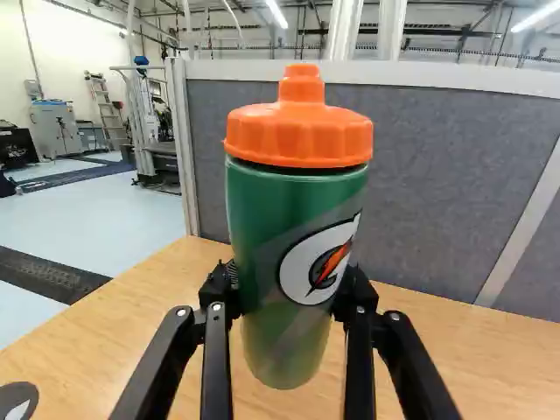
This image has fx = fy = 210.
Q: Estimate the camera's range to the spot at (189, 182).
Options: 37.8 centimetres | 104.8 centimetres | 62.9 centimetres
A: 62.9 centimetres
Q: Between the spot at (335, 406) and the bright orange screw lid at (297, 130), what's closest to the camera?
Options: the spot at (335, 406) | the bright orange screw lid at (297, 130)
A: the bright orange screw lid at (297, 130)
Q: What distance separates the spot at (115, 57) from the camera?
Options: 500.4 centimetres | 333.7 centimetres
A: 500.4 centimetres
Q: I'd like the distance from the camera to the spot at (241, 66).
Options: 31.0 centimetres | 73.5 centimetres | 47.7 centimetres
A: 47.7 centimetres
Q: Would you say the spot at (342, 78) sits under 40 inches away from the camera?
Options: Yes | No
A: Yes
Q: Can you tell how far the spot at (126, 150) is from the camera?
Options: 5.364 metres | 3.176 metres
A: 3.176 metres
